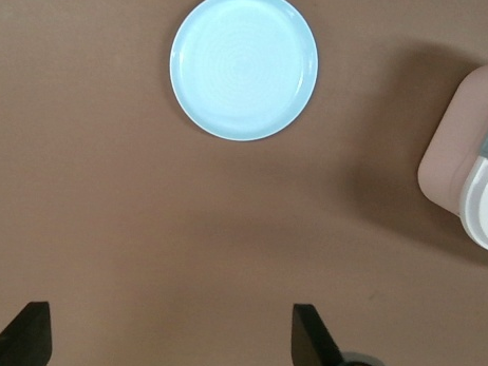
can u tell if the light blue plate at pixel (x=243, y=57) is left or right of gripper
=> right
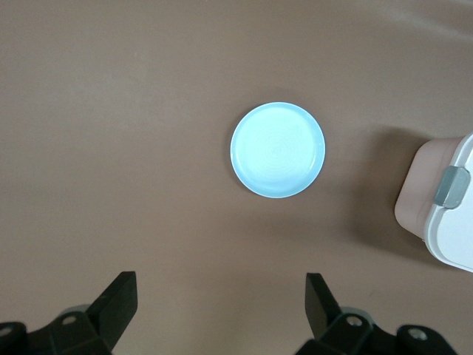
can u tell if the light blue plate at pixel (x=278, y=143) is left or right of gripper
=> right
